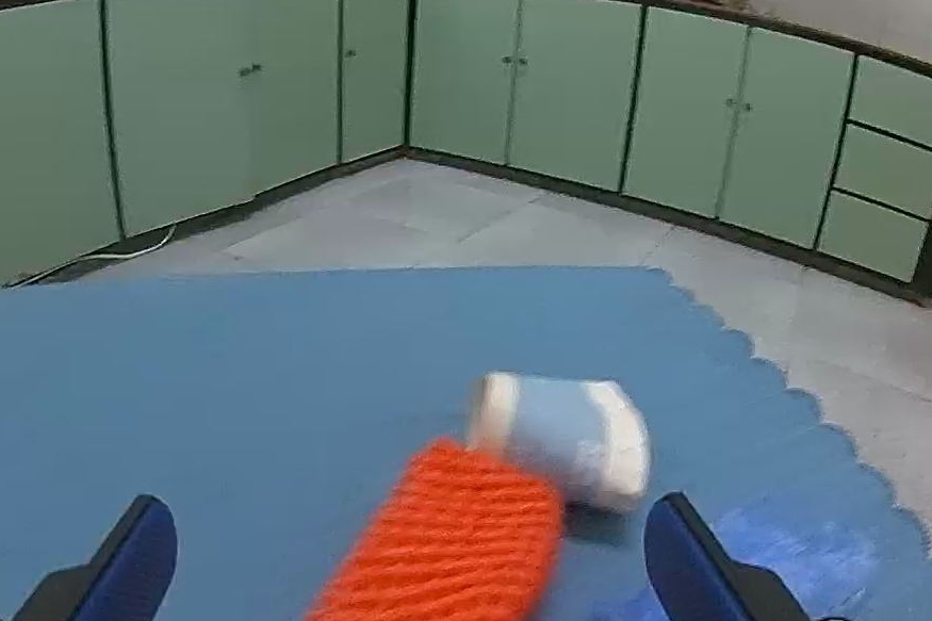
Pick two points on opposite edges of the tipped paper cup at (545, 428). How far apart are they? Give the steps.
Real size ≈ 8.1 cm
Edges: (474, 408), (651, 460)
Size in the image = √((651 − 474)² + (460 − 408)²) = 184 px
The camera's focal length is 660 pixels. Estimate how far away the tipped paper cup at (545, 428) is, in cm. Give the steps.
Distance from the camera = focal length × real size / size in the image = 660 × 8.1 / 184 = 29.1 cm
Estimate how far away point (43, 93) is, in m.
1.340
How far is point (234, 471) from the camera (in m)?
0.301
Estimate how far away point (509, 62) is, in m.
2.294
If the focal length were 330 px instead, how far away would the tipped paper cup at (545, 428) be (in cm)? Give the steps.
Distance from the camera = focal length × real size / size in the image = 330 × 8.1 / 184 = 14.5 cm
